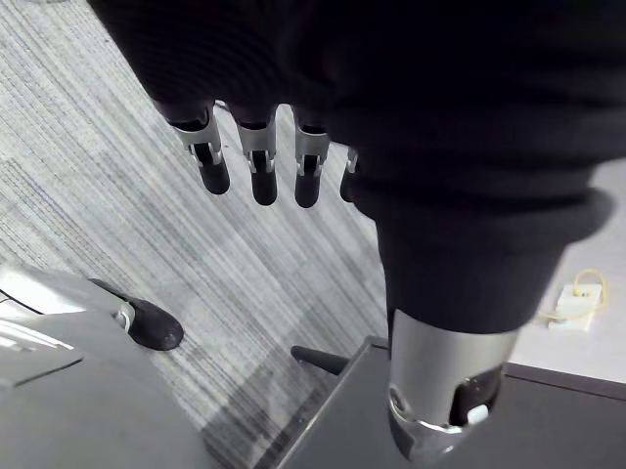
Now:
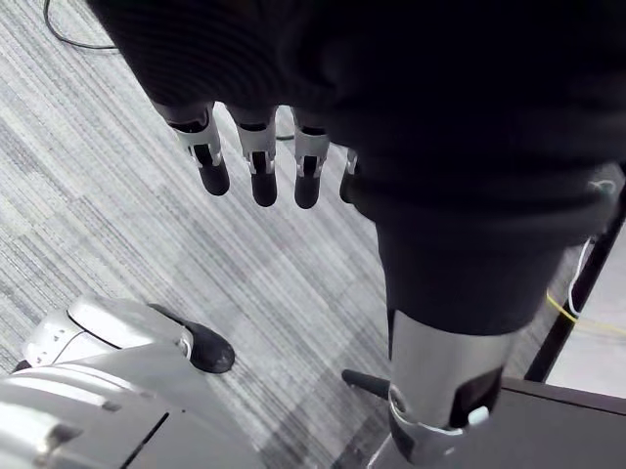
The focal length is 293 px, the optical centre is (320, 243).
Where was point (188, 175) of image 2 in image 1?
[132, 142]
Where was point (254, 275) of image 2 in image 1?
[206, 252]
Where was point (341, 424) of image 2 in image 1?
[288, 396]
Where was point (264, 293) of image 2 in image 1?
[215, 271]
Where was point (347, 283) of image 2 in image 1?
[299, 263]
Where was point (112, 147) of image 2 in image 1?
[46, 105]
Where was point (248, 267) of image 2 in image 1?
[199, 244]
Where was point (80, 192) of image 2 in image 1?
[8, 155]
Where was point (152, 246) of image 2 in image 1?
[91, 218]
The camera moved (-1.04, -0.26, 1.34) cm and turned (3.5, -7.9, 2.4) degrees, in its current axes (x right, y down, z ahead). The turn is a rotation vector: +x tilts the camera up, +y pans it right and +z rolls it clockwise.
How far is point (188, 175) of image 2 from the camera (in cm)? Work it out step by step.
In image 1: (132, 142)
Lens distortion: small
Corrected for the turn = (132, 142) rotated by (-3.5, 7.9, -2.4) degrees = (184, 175)
Shift in x = 184 - 188 = -4 px, too small to triangulate
Estimated depth ≈ 55.8 cm
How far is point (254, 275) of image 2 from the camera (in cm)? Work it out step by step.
In image 1: (206, 252)
Lens distortion: small
Corrected for the turn = (206, 252) rotated by (-3.5, 7.9, -2.4) degrees = (251, 273)
Shift in x = 251 - 254 = -3 px, too small to triangulate
Estimated depth ≈ 58.4 cm
